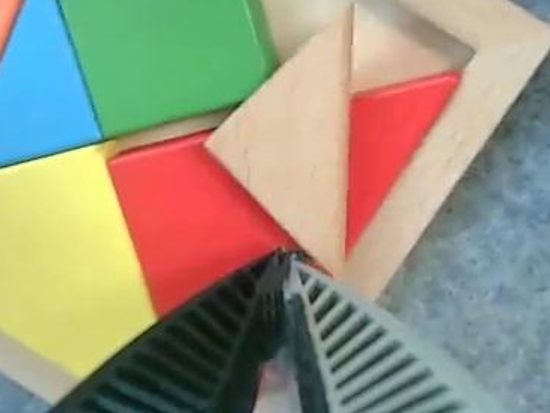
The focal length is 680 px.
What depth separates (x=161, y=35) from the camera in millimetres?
122

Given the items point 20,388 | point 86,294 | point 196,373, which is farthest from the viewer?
point 20,388

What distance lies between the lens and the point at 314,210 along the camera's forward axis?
4.92 inches

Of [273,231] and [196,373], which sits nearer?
[196,373]

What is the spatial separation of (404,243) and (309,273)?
0.02 meters

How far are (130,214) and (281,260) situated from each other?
32 mm

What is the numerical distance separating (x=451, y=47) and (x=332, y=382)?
2.39 inches

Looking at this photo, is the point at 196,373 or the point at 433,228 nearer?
the point at 196,373

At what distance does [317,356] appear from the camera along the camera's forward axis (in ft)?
0.33

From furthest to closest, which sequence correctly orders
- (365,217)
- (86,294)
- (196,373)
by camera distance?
(86,294), (365,217), (196,373)

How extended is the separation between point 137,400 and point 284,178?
1.88 inches

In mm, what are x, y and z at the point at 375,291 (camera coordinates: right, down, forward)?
(19, 16, 131)

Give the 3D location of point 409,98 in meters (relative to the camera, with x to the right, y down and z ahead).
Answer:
(0.023, -0.019, 0.117)

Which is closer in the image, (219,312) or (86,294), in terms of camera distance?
(219,312)

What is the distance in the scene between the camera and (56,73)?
13.0cm

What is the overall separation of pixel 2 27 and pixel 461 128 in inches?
3.44

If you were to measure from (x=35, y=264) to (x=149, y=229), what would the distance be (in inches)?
1.10

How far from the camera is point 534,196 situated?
12.4 cm

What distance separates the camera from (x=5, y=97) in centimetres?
13.4

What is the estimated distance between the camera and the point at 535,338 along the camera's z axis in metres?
0.13

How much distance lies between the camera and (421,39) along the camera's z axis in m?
0.12

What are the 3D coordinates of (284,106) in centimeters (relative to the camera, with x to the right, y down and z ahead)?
(0.2, -1.8, 11.9)

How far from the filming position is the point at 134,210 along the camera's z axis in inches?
5.35
